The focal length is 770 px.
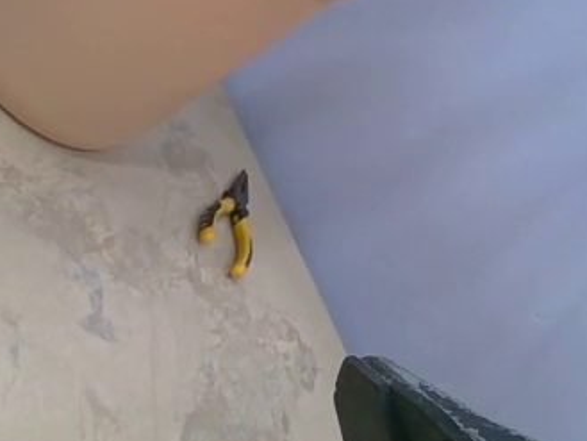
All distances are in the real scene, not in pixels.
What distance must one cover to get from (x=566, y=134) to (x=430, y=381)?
0.903 feet

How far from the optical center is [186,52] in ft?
1.691

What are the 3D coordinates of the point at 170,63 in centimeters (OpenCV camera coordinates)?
(-8.5, -10.7, 52.1)

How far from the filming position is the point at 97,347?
1.652 feet

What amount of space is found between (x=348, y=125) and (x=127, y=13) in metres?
0.429

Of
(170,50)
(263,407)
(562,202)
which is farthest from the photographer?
(562,202)

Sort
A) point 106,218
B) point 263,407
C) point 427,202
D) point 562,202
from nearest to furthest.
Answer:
point 106,218 → point 263,407 → point 562,202 → point 427,202

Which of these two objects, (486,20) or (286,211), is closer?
(486,20)

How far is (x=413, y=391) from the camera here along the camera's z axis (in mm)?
123

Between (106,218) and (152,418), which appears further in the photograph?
(106,218)

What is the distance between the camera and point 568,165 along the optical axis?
0.772m

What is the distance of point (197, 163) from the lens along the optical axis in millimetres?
749

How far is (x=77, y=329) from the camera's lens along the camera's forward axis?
496 millimetres

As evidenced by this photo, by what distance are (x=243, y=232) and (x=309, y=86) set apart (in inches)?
9.86

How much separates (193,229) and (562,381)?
1.233ft

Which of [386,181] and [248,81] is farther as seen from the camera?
[248,81]

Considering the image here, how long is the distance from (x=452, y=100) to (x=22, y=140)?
18.10 inches

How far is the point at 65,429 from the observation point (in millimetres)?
445

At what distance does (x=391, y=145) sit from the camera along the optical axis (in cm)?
85.6

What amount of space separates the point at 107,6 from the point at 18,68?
86mm

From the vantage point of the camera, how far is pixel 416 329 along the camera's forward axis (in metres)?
0.833

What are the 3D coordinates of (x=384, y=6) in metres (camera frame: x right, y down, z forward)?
(0.094, -0.232, 0.867)

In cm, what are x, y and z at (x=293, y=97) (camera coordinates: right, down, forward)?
(-0.4, -14.4, 91.7)
